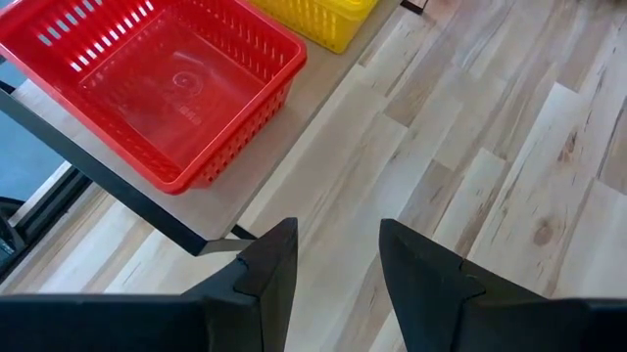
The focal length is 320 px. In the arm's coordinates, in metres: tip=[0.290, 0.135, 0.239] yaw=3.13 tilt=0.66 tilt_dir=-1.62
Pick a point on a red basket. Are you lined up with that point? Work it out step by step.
Red basket: at (168, 89)
Where the gripper would land if lowered vertically: (320, 266)
Offset right in the image ~ -0.119 m
Offset up in the image ~ 0.124 m
Image right, in the arm's axes = (cos(yaw), sin(yaw)) = (cos(3.13), sin(3.13)) = (-1.000, 0.012)
Image up, in the arm's axes = (-sin(yaw), cos(yaw)) = (-0.012, -1.000)
Move = offset right * image right + offset up * image up = -0.119 * (-1.000, 0.012) + 0.124 * (-0.012, -1.000) = (0.118, -0.125) m
Target = tip + move = (0.290, 0.135) + (0.118, -0.125) = (0.408, 0.010) m
Distance to move = sqrt(0.118**2 + (-0.125)**2) = 0.172 m
Lined up (within 0.02 m)? 0.172 >= 0.02, so no
